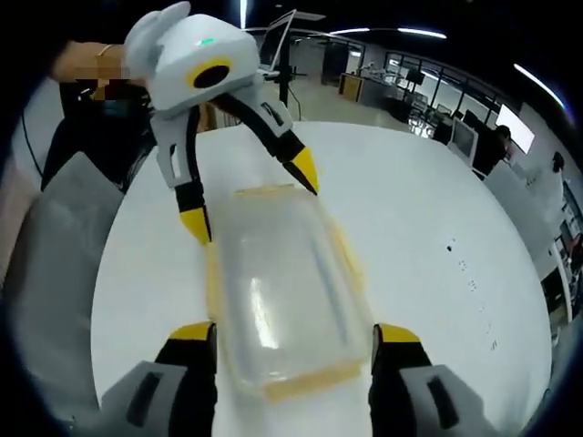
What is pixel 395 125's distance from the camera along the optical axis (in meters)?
2.901

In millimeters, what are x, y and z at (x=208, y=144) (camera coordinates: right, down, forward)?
(-209, -219, 406)

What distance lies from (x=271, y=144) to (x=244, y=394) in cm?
22.7

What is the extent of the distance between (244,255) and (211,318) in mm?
80

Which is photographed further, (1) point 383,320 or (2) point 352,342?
(1) point 383,320

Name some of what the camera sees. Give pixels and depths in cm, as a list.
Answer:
- container [282, 291]: 18.1 cm
- yellow latch [305, 382]: 13.1 cm

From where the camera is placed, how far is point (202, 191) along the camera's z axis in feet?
0.473

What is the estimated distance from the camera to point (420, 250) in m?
0.250

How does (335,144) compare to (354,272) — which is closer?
(354,272)

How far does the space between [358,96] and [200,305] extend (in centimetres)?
471.5

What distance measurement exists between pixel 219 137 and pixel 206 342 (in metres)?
0.493

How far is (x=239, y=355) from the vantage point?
141 mm

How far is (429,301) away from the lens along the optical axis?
0.651 ft

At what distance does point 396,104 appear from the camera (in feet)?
10.747

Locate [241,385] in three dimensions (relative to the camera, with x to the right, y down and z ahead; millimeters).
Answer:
(-45, 136, 126)

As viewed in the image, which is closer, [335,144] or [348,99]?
[335,144]

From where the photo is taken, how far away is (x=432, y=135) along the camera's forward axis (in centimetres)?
290.6

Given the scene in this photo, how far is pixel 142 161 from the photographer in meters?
0.621
